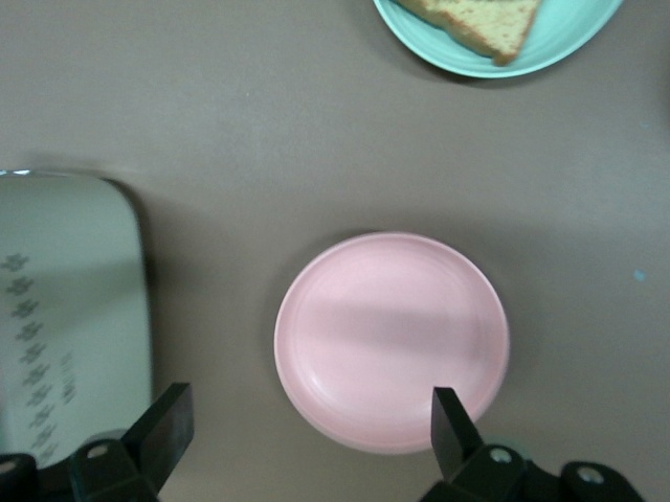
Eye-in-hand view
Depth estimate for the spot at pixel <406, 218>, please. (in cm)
34.8cm

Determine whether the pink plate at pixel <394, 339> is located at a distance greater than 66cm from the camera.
no

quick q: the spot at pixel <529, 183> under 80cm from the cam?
yes

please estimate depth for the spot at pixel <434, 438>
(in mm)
146mm

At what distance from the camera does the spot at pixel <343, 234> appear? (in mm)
353mm

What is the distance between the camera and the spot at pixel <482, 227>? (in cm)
34.6cm

